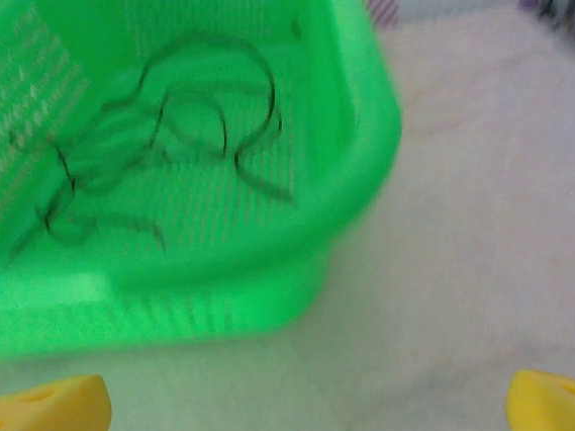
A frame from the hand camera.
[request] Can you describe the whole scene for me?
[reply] A bright green plastic basket with slotted sides sits on a pale, whitish surface, with some thin, dark, tangled strands inside it. Two yellow gripper tips show at the bottom corners, and small bits of something purplish are visible along the top edge.
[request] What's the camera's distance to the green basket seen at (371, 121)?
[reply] 4.8 inches
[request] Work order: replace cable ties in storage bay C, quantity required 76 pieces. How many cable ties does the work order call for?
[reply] 76 pieces
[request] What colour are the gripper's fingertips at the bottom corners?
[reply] They are yellow.
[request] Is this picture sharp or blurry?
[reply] It is quite blurry, with soft edges throughout.
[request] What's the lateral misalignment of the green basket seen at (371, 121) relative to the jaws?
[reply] 0.8 inches right
